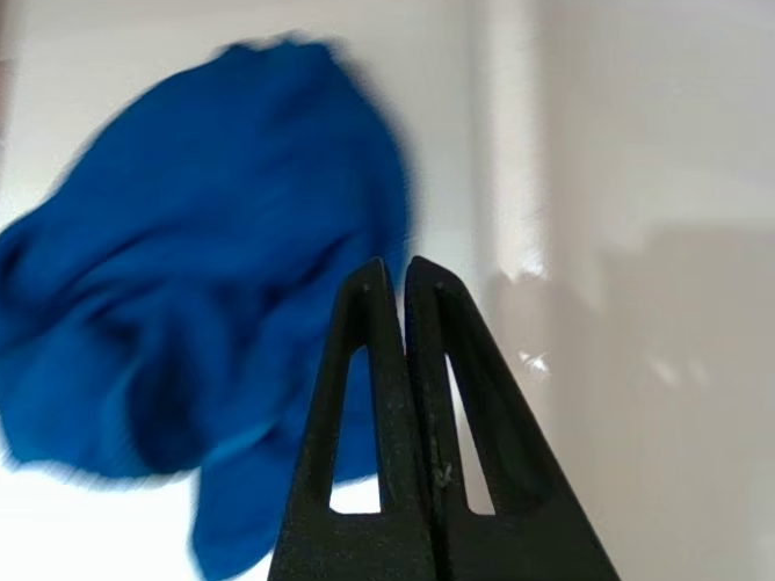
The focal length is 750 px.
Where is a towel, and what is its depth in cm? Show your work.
Pixel: (189, 287)
Edges: (94, 474), (298, 42)
Size in pixels = √((298 - 94)² + (474 - 42)²) = 478 px
True size ≈ 16.3 cm
Distance = focal length · true size / size in pixels = 750 · 16.3 / 478 = 25.6 cm
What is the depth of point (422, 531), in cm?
8.1
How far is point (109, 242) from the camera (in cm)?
24.2
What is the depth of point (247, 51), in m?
0.278
